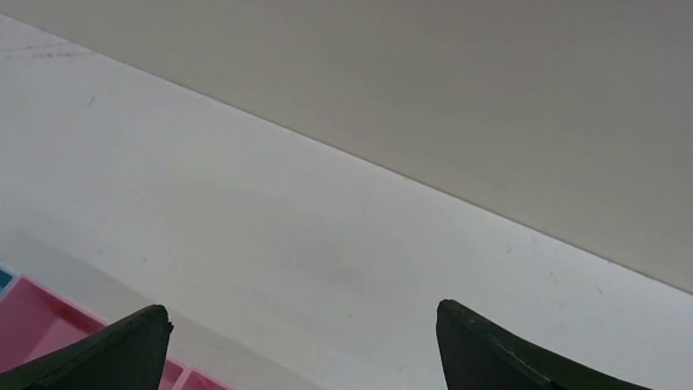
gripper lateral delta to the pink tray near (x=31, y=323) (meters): 0.222 to the left
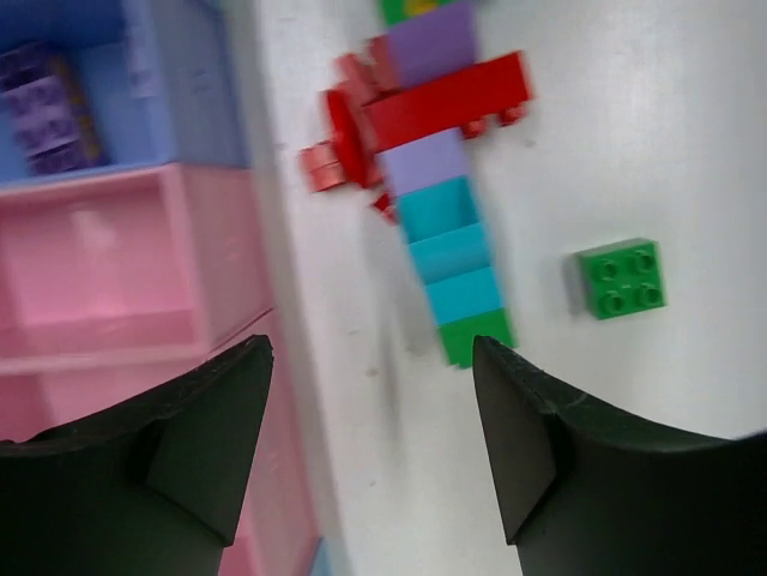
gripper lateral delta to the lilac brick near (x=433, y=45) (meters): 0.023 to the right
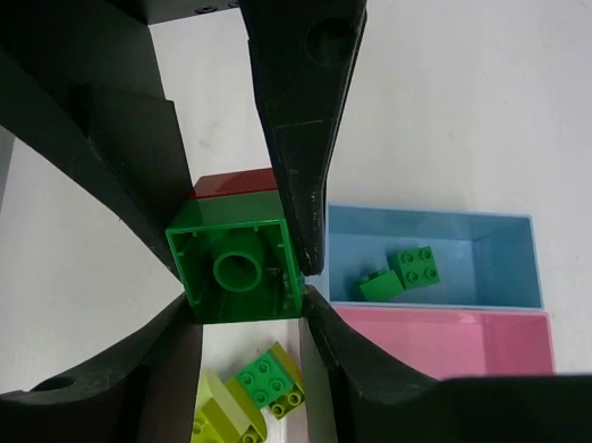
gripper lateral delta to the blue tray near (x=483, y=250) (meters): 0.196 to the right
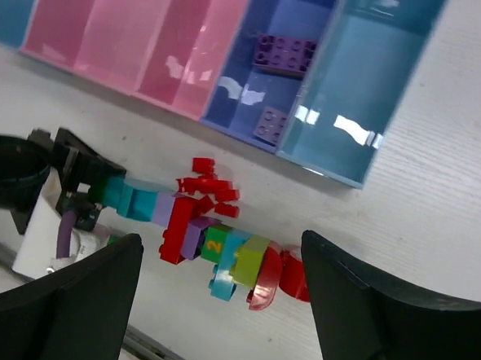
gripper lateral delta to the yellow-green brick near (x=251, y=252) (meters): 0.022 to the right
